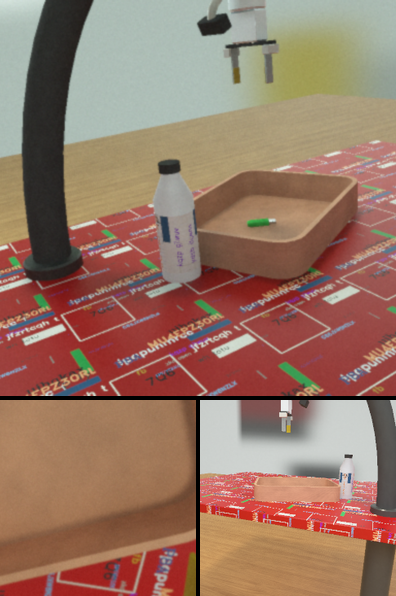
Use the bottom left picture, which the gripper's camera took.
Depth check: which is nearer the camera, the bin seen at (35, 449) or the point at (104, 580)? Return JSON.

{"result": "bin seen at (35, 449)"}

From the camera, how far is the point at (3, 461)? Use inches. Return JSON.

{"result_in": 13}

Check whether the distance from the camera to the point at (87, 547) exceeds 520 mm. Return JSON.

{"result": false}

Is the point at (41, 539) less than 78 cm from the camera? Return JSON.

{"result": true}

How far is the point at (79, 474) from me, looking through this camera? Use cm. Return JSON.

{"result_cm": 34}

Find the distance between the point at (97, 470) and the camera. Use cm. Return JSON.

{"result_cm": 34}

